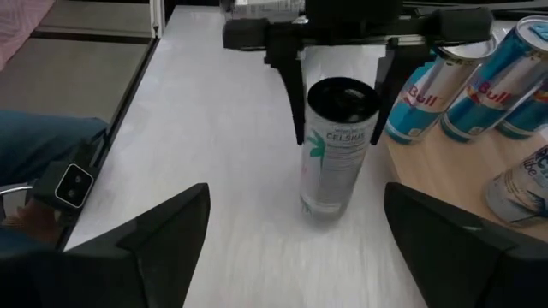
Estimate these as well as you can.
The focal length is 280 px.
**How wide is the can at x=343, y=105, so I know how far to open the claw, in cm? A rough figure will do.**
5 centimeters

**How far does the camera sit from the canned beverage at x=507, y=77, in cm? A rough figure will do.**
26 centimeters

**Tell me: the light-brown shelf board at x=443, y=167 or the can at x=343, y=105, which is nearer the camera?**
The can

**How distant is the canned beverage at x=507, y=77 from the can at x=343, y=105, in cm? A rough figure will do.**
18 centimeters

